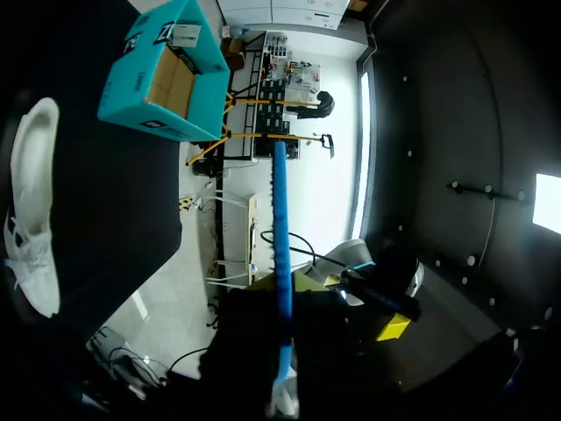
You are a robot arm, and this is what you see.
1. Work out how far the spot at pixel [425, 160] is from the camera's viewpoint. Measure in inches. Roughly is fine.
89 inches.
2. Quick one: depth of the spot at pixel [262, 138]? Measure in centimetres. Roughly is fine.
251 centimetres.
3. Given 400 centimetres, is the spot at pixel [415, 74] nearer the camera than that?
Yep.
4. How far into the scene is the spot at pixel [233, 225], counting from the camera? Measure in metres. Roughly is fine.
3.23 metres.
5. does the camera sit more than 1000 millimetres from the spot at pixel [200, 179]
Yep.
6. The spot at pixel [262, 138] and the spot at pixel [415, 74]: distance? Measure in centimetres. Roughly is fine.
303 centimetres.
